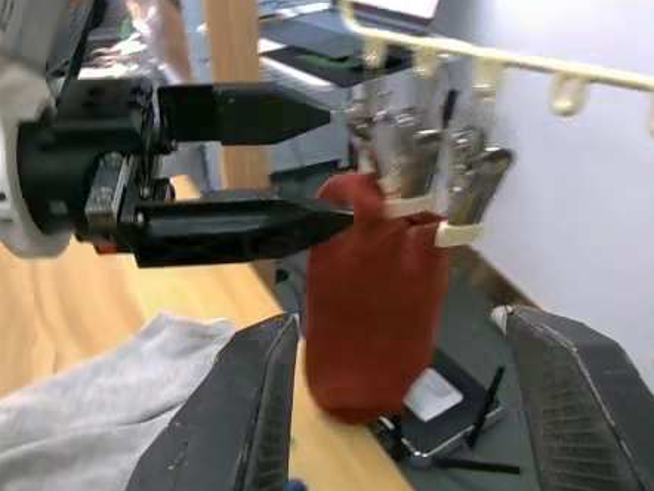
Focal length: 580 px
- How far is the red sock at (x=369, y=299) from me, looking through this camera (cm)? Roughly is fine.
- 31 cm
- distance camera the spot at pixel (x=25, y=299)
Answer in cm. Roughly is fine.
- 50 cm
- Which has more distance from the camera: the spot at pixel (x=40, y=487) or the spot at pixel (x=28, y=247)?
- The spot at pixel (x=40, y=487)
- Given the spot at pixel (x=12, y=158) and the spot at pixel (x=352, y=117), return the one closer to the camera.
- The spot at pixel (x=12, y=158)
- Range to the spot at pixel (x=67, y=207) (cm)? Roughly is fine.
- 20 cm
- Tell me how far it is between the spot at pixel (x=352, y=117) and the red sock at (x=369, y=299). Answer in cm. Roughly is fine.
- 10 cm
- Camera distance of the spot at pixel (x=597, y=422) (cm)? Roughly is fine.
- 7 cm
